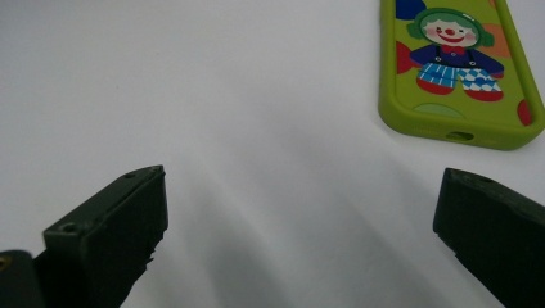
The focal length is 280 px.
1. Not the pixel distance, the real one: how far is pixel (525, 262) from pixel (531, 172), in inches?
3.7
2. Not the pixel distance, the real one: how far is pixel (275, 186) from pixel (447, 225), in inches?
2.7
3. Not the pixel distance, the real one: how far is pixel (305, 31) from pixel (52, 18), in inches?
7.2
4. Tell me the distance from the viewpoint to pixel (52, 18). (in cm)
20.2
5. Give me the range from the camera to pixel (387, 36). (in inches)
6.5
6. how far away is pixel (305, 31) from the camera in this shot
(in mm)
184
